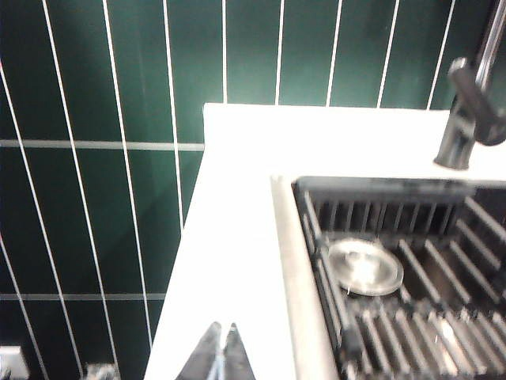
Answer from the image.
the drain rack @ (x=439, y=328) fingertip range: 31.0 cm
the faucet left-right offset from the fingertips: 26.1 cm right
distance camera to the faucet: 43.1 cm
